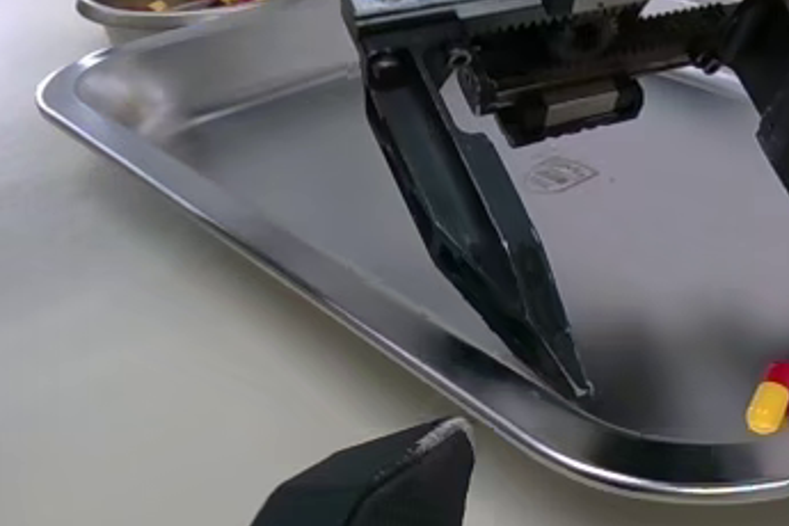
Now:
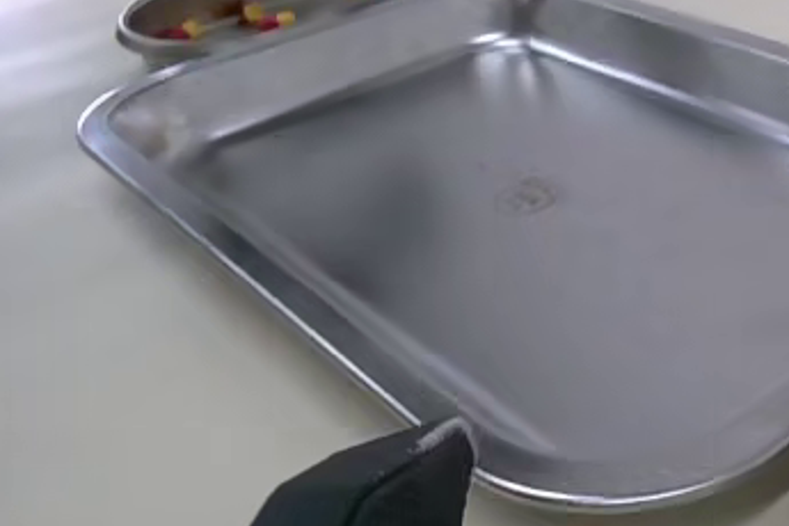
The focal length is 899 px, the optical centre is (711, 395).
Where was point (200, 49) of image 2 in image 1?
[172, 20]
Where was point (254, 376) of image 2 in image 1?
[261, 362]
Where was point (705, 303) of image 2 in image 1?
[769, 282]
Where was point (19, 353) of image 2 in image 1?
out of view
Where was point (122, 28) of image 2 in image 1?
out of view
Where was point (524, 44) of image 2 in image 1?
hidden
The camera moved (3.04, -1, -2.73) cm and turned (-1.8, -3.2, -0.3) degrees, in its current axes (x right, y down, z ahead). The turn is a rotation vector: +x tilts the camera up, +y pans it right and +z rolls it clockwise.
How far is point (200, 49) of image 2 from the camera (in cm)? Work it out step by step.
Match in image 1: (172, 20)
Lens distortion: small
Corrected for the turn = (172, 20) rotated by (1.8, 3.2, 0.3) degrees = (233, -4)
Shift in y = -4 - 49 = -53 px
Pixels from centre = -4 - 395 = -399 px
Depth = (focal length · move down - pixels from centre · move ahead) / shift = (899 · (-1) - (-399) · (-2.73)) / (-53) = (-899 - 1089.27) / (-53) = -1988.27 / (-53) = 37.5 cm
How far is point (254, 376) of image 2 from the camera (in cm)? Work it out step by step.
Match in image 1: (261, 362)
Lens distortion: small
Corrected for the turn = (261, 362) rotated by (1.8, 3.2, 0.3) degrees = (322, 333)
Shift in x = 322 - 254 = 68 px
Pixels from centre = 322 - 711 = -389 px
Depth = (focal length · move right - pixels from centre · move ahead) / shift = (899 · 3.04 - (-389) · (-2.73)) / 68 = (2732.96 - 1061.97) / 68 = 1670.99 / 68 = 24.6 cm
